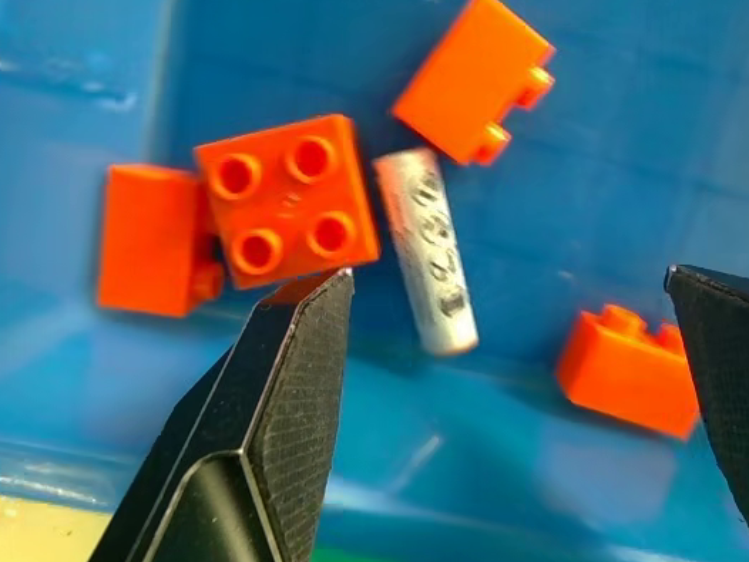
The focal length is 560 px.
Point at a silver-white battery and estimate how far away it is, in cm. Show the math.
Pixel: (410, 181)
Endpoints: (402, 151), (454, 353)
Size in the image = √((454 − 402)² + (353 − 151)²) = 209 px
Real size ≈ 4.8 cm
Depth = focal length × real size ÷ size in the image = 560 × 4.8 ÷ 209 = 12.9 cm
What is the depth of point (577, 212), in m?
0.143
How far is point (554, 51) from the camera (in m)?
0.137
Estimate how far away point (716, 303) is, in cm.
8.6
